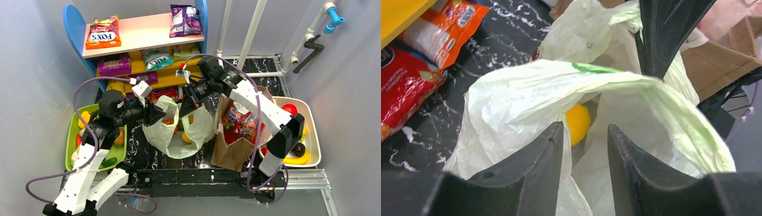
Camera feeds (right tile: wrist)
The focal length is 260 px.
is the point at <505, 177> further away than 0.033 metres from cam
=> yes
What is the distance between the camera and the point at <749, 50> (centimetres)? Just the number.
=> 29.5
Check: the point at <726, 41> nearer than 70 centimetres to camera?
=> yes
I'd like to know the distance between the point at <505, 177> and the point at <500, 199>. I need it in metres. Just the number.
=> 0.028
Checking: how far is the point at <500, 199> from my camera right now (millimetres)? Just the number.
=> 46
